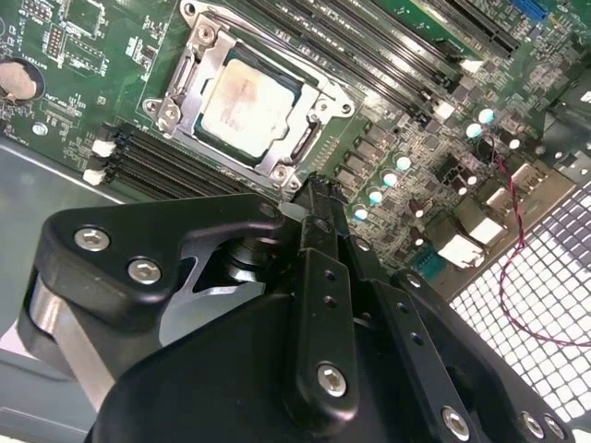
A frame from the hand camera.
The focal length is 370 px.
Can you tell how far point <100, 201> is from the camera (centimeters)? ~22.4 centimeters
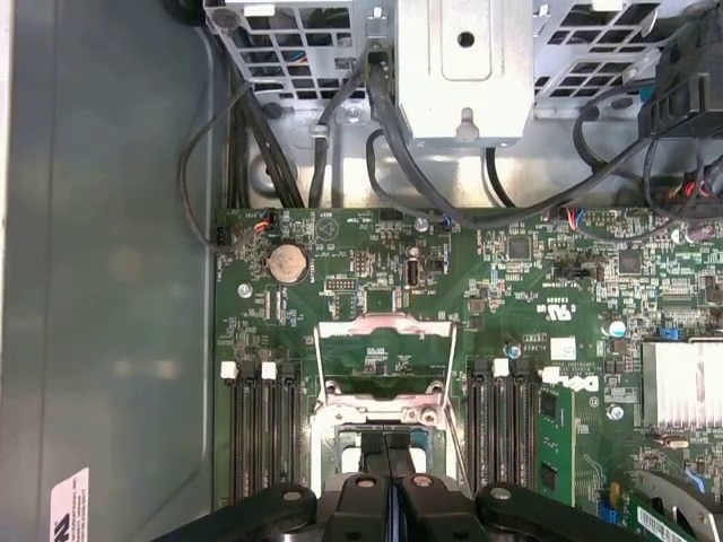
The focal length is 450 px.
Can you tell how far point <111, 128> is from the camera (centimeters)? ~15.0 centimeters
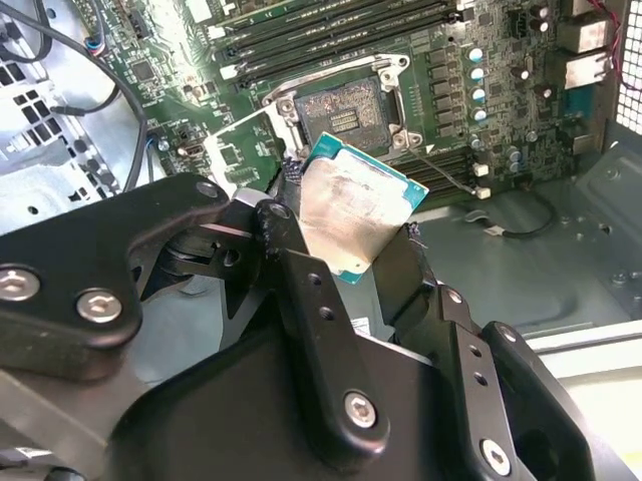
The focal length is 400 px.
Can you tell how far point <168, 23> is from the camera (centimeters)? ~25.0 centimeters
